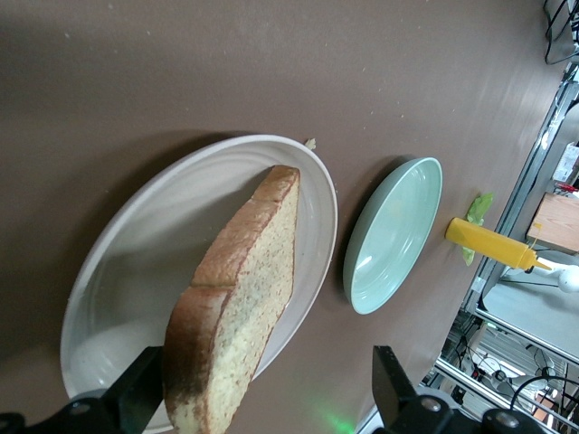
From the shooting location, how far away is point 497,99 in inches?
23.20

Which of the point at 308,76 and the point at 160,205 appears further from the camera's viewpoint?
the point at 308,76

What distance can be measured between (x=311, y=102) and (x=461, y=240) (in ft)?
1.804

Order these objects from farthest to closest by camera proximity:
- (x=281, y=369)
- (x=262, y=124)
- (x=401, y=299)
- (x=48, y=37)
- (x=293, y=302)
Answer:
(x=401, y=299) > (x=281, y=369) > (x=293, y=302) > (x=262, y=124) > (x=48, y=37)

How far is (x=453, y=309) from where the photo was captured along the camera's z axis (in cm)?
122.4

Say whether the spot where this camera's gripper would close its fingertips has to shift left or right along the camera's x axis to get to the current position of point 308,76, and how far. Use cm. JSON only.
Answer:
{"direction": "right", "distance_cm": 2.1}

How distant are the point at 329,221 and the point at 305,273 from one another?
5.1 cm

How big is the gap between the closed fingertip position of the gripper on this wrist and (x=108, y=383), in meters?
0.088

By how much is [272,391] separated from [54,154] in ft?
1.055

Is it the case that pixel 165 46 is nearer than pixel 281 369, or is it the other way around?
pixel 165 46

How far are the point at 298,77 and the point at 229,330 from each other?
0.159m

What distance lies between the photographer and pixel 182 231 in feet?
0.617

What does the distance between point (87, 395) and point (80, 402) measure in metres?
0.057

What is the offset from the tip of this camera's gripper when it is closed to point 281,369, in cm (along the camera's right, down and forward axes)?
(-0.1, 9.4, 20.4)

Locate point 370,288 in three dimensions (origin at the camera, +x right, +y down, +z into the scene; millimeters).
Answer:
(98, 86, 442)

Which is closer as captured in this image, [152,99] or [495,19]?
[152,99]

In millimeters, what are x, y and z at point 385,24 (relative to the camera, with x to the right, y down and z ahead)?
(72, -152, 270)

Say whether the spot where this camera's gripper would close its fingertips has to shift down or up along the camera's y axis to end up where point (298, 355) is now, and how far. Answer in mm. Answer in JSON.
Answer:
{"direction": "down", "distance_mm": 87}

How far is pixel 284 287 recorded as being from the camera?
24.7cm

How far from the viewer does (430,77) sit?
1.191ft

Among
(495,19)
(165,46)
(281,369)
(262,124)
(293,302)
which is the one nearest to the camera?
(165,46)

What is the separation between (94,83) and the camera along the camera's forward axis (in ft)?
0.456

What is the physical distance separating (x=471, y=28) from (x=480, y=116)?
195 mm

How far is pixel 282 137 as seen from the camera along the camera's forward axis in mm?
195

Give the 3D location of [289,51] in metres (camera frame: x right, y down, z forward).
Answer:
(-0.002, -0.101, 0.208)

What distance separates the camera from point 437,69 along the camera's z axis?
36.8 cm

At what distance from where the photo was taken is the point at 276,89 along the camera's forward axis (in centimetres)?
21.2
